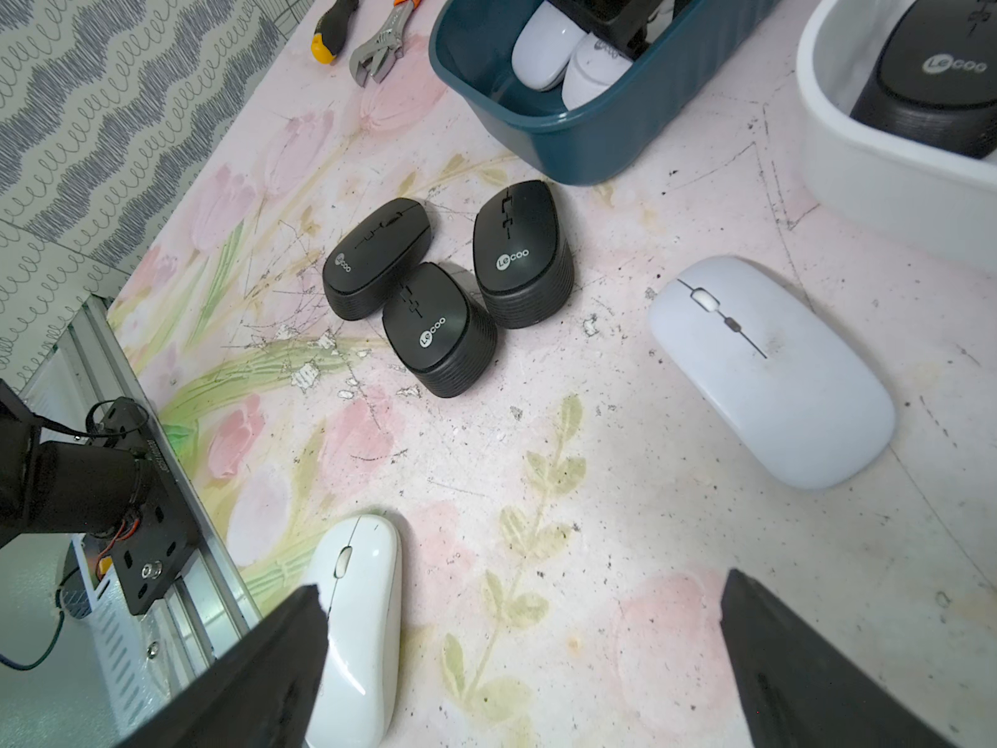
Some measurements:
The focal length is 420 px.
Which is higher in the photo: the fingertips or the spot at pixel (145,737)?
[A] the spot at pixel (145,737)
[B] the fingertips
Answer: [B]
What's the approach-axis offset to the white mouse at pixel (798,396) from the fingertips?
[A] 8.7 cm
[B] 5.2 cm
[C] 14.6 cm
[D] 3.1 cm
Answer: [A]
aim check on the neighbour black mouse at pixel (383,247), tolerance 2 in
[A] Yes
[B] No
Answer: [B]
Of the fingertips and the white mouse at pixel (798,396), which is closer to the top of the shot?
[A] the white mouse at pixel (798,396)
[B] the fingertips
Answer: [A]
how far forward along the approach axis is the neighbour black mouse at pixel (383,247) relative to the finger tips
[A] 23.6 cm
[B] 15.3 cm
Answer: [A]
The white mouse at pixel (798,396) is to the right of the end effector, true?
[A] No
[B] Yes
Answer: [B]
